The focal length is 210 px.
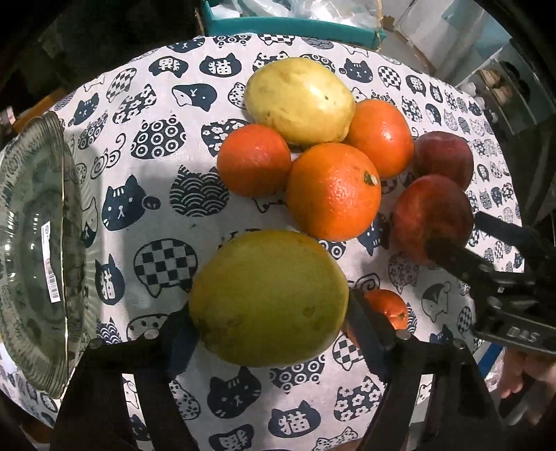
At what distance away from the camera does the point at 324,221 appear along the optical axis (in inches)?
4.40

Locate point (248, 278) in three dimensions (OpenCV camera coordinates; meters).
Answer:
(-0.010, 0.016, 0.077)

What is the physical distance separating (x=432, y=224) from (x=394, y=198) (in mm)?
61

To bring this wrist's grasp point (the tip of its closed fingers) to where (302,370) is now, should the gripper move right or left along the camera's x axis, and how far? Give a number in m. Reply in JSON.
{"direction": "right", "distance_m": 0.019}

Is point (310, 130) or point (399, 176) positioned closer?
point (310, 130)

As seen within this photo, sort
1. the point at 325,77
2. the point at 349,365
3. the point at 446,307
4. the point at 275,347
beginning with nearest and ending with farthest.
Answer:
the point at 275,347 < the point at 325,77 < the point at 349,365 < the point at 446,307

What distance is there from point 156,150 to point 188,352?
0.123m

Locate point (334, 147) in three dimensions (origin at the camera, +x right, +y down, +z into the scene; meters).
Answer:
(0.033, -0.049, 0.111)

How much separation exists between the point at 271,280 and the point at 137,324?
0.318 feet

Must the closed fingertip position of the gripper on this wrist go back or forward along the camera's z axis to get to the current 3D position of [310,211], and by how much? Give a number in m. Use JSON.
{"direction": "back", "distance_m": 0.019}

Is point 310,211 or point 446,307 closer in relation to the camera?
point 310,211

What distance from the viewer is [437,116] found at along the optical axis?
208 millimetres

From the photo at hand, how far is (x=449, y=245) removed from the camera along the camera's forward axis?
9.9 centimetres

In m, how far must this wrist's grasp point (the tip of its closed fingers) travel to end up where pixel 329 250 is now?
0.051

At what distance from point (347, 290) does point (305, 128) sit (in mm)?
94

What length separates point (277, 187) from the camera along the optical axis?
123mm

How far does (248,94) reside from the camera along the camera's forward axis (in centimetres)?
12.4

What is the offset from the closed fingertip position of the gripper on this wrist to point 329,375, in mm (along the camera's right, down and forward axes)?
(40, 72, 1)

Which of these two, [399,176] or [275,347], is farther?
[399,176]

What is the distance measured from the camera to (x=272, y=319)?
73mm

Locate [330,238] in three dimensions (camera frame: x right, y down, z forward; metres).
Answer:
(0.032, 0.003, 0.123)

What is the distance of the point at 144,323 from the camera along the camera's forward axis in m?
0.104

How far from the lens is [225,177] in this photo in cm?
11.5

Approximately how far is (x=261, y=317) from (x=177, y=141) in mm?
122

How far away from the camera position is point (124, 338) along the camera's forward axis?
4.02 inches

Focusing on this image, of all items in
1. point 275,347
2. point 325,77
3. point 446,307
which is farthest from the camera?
point 446,307

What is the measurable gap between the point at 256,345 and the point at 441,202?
14.4 cm
